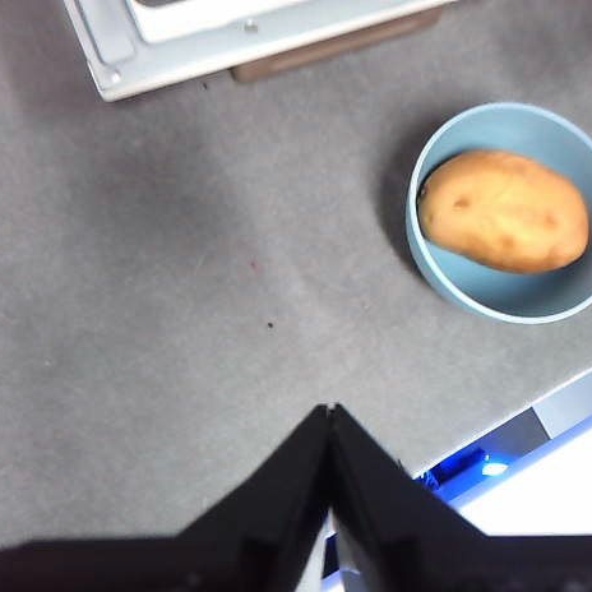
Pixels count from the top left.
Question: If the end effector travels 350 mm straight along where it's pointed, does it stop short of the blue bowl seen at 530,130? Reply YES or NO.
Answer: NO

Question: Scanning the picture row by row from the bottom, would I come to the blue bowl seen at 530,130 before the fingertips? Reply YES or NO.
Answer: NO

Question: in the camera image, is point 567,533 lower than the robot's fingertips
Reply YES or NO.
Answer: YES

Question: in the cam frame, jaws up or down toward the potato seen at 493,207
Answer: up

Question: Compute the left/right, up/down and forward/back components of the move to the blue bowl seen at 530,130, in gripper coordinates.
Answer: right: 111 mm; up: 50 mm; forward: 233 mm

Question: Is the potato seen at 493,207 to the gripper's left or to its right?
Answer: right

